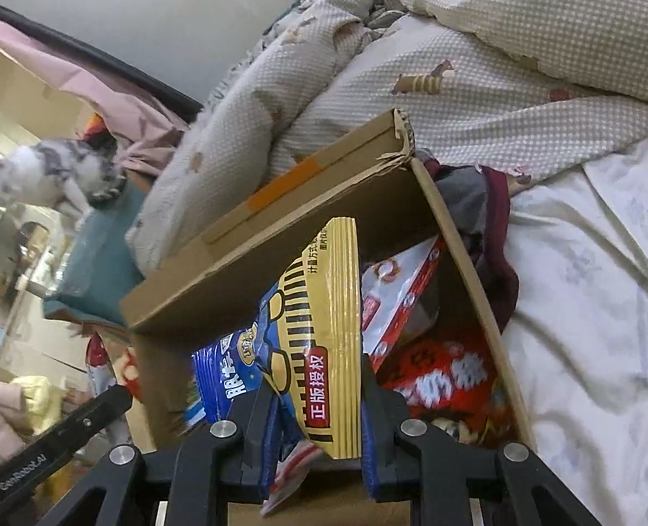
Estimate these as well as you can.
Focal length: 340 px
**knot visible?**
no

